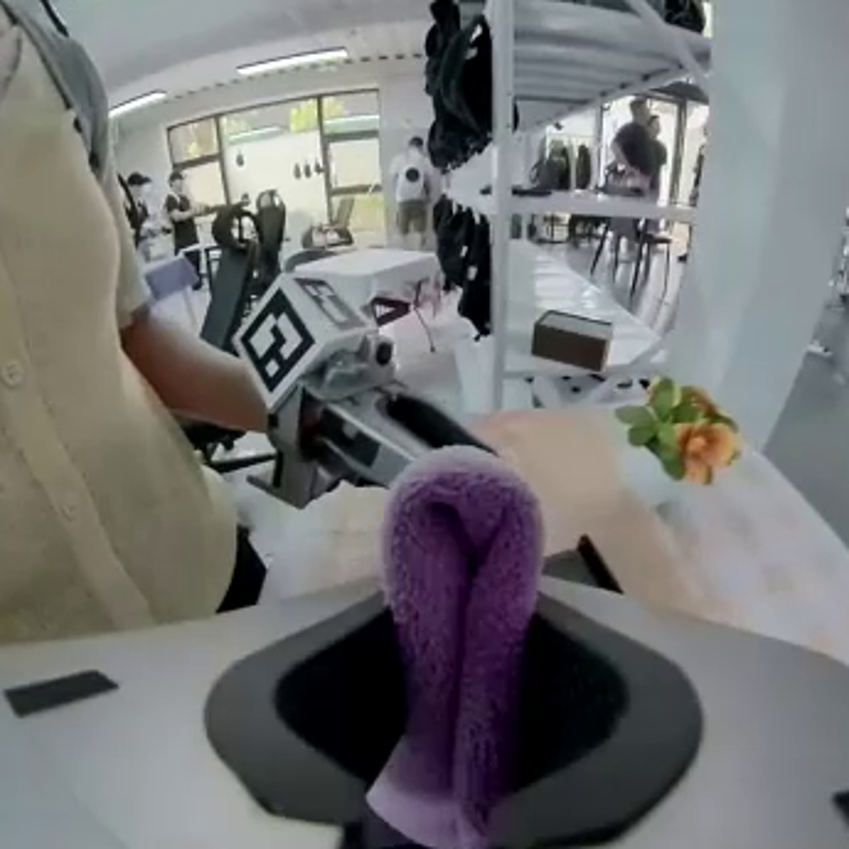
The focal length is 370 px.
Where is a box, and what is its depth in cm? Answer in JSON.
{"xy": [569, 340], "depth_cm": 97.5}
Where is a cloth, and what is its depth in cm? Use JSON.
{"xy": [466, 532], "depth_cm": 8.0}
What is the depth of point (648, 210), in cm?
80.2
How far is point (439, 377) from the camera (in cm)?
215.1
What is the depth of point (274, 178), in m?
4.04
